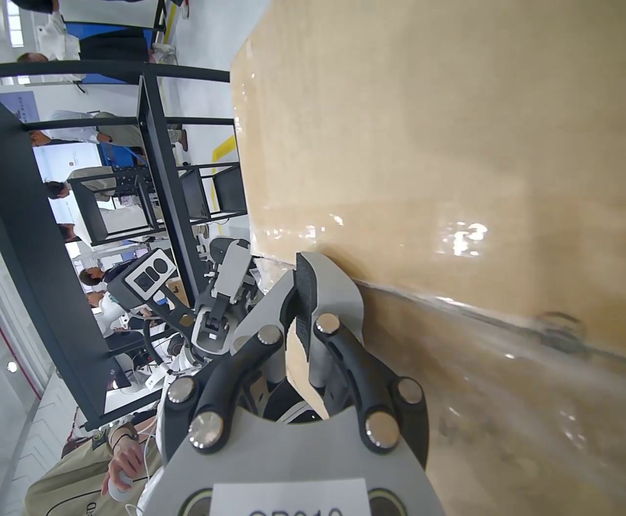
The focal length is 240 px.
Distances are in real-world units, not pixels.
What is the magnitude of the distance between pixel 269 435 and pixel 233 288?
0.511 feet

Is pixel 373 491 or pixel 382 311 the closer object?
pixel 373 491

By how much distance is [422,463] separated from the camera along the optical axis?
5.6 cm

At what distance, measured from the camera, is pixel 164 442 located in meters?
0.058

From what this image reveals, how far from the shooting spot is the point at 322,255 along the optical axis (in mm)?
114

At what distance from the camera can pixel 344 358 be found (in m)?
0.075

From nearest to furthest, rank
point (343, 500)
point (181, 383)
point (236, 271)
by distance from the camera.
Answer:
point (343, 500), point (181, 383), point (236, 271)

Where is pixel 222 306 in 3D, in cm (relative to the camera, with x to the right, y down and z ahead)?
(-7.3, 4.3, 20.3)

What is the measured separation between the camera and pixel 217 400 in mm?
63

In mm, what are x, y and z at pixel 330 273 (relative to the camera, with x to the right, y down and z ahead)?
(10, 8, 102)

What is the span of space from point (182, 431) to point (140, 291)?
0.725ft

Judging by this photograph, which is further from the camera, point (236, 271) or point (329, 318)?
point (236, 271)

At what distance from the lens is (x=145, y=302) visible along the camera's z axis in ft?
0.774

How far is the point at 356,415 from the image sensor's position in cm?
6.2

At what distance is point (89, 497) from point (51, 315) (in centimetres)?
48.7

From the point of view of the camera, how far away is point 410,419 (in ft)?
0.208

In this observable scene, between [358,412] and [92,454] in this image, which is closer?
[358,412]

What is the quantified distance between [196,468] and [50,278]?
28.36 inches

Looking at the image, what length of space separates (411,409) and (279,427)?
0.121 ft

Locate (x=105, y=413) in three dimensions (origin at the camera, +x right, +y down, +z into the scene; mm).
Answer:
(-497, 383, 551)

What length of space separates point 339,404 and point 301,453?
0.089 ft

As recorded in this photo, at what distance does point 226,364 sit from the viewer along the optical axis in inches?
2.89

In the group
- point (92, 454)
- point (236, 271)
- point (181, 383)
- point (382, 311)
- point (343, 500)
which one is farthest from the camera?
point (92, 454)
